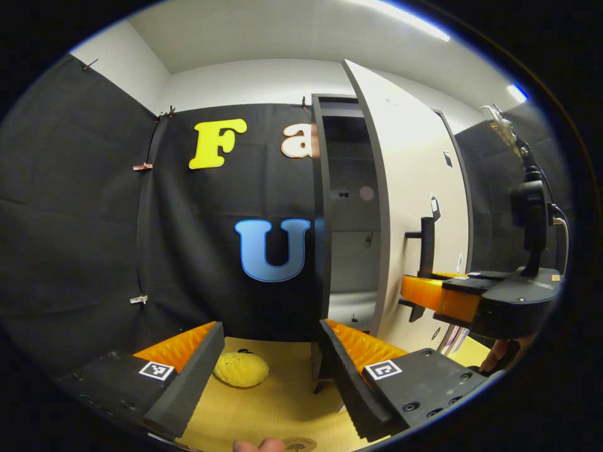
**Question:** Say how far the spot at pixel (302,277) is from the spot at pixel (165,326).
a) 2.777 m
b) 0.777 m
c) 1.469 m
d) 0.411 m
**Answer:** b

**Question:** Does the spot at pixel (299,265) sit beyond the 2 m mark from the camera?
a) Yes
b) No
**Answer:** b

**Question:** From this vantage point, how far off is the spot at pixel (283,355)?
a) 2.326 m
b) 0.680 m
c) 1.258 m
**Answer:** b

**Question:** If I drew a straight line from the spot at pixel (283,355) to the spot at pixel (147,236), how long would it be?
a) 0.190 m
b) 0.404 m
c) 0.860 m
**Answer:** c

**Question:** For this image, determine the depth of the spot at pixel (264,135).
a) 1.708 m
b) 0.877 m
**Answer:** b

